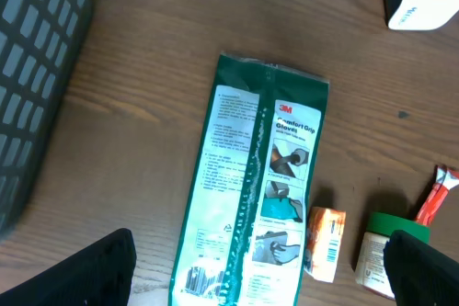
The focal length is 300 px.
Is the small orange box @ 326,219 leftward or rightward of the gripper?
I'd say right.
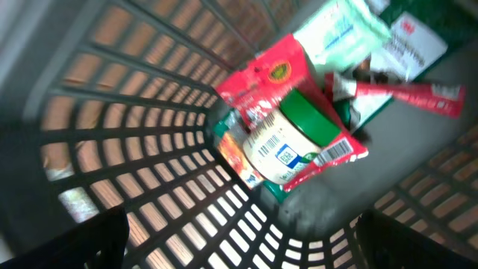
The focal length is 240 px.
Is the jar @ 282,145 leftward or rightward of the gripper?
I'd say right.
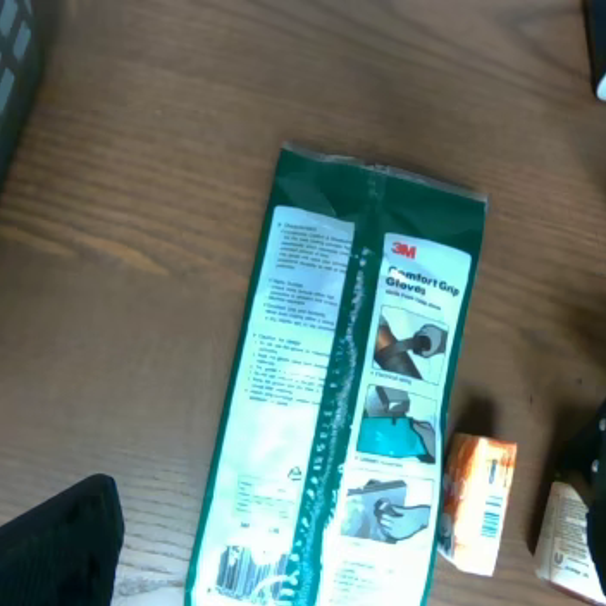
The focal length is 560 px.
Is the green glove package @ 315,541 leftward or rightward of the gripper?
I'd say left.
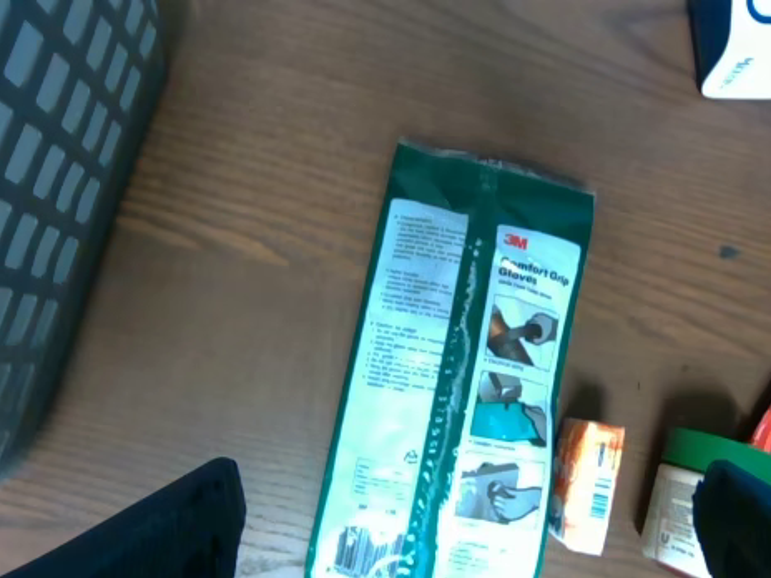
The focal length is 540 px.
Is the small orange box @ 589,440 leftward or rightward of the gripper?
I'd say right.
